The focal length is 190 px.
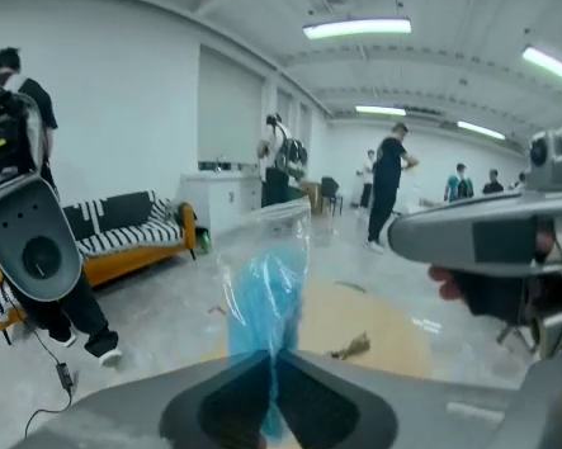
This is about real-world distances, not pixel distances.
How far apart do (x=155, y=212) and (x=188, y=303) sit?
1.074 metres

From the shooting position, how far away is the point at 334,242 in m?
2.442

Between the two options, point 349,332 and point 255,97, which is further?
point 255,97

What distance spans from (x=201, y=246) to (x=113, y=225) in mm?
910

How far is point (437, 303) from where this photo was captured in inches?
50.32

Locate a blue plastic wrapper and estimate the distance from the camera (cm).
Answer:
[268, 291], 9.9 cm

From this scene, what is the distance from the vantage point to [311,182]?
4.020 meters

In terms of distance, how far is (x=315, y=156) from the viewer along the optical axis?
16.603 feet

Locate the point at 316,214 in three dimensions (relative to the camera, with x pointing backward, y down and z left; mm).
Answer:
(-3929, -202, -728)

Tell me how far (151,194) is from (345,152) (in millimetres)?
5137

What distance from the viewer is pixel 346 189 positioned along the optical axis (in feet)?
18.385

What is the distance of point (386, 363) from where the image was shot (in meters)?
0.349

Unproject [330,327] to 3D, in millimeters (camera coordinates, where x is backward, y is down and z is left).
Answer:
(-466, 277, -139)

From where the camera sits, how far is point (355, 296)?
2.028 ft

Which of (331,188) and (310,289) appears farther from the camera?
(331,188)

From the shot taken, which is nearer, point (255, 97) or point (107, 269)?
point (107, 269)

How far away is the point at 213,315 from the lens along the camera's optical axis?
103.1cm

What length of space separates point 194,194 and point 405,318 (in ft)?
6.882
